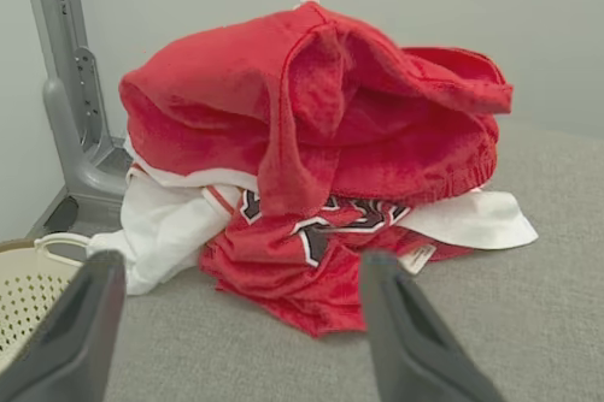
The actual length of the red garment at pixel (285, 96) is close to 199 mm.
The width across the red garment at pixel (285, 96) works out to 98 mm.
